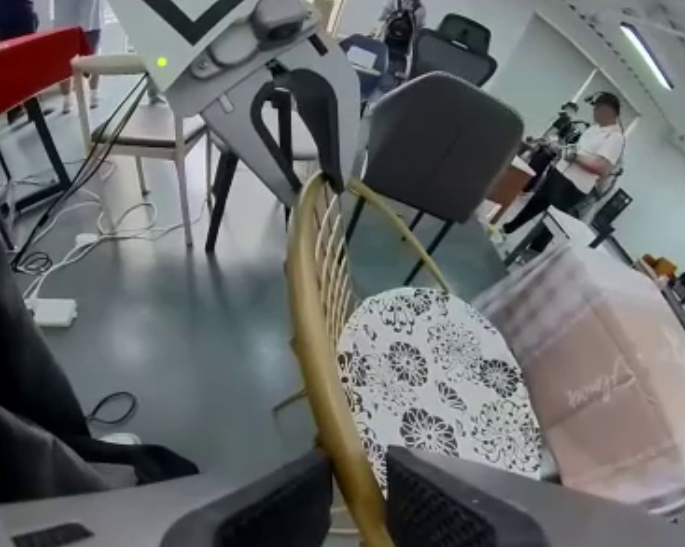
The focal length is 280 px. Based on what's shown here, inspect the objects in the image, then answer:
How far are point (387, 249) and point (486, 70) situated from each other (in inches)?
49.06

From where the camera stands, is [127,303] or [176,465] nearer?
[176,465]

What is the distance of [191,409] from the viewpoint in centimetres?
66.8

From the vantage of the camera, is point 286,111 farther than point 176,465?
Yes

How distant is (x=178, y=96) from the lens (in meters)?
0.140

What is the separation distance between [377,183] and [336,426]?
85.3 cm

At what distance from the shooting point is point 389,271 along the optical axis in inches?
50.99

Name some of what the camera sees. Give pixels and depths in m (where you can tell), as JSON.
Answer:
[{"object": "rattan", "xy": [314, 318], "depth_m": 0.124}, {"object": "cushion", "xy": [437, 381]}]

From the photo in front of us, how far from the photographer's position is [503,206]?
219.9cm

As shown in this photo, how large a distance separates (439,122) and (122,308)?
108.9 centimetres

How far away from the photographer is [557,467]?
0.443m

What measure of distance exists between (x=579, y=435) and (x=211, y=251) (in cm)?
127.4

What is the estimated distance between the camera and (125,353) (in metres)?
0.710

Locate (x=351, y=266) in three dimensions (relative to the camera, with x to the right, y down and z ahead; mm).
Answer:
(41, -33, 1238)

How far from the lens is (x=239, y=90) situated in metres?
0.155

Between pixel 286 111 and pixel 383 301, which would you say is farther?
pixel 286 111

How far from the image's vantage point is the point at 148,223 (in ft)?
3.519

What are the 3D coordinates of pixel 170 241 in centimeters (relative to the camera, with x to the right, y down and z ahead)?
(-68.2, -13.8, 104.1)
